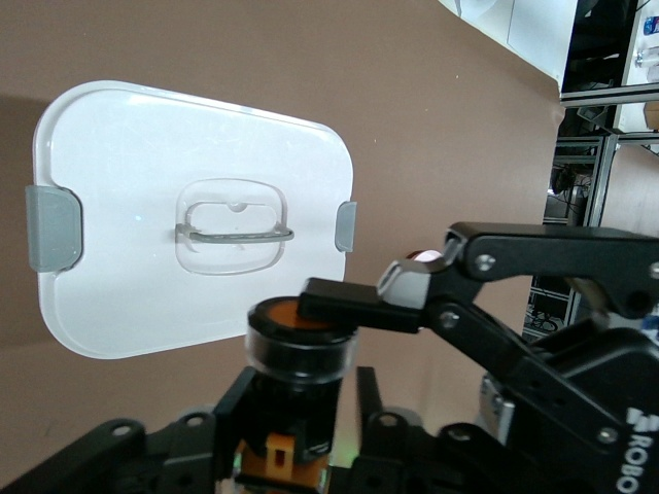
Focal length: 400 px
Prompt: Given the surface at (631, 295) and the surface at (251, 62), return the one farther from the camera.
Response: surface at (251, 62)

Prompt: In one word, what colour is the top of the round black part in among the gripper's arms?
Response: Orange

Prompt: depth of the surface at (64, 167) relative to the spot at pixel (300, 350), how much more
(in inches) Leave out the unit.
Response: 7.4

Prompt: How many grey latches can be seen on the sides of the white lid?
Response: Two

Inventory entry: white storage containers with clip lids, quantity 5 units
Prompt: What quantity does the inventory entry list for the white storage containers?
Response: 5 units

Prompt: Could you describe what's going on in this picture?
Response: A white, rounded rectangular container lid with a handle sits on a plain brown surface. Black robotic gripper parts with some orange pieces fill the lower part of the view. Metal framing and some clutter are visible at the right.

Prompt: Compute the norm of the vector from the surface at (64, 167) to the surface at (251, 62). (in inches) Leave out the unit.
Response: 12.9

